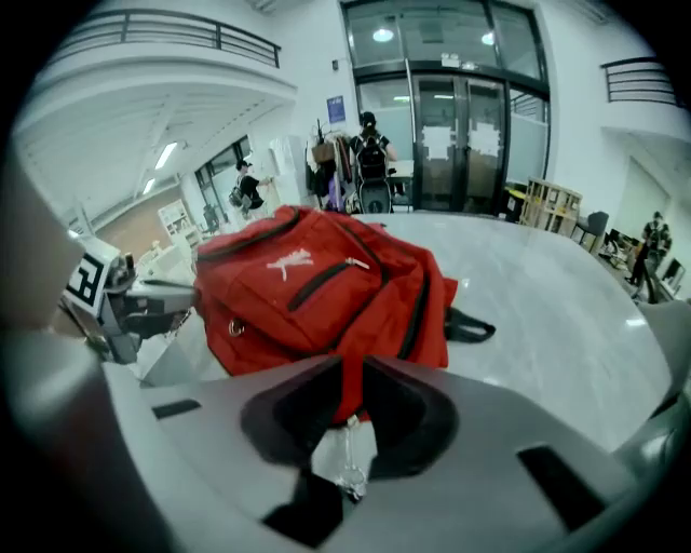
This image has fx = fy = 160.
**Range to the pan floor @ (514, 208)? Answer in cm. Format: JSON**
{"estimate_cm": null}

**From the camera, how far is the backpack @ (314, 291)? Answer in cm. Format: JSON**
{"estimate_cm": 20.2}

**is point (334, 187) further away than 160 cm from cam
Format: JSON**
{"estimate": true}

**From the camera, how far is point (380, 340)? Answer in cm. Format: JSON**
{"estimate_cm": 16.8}

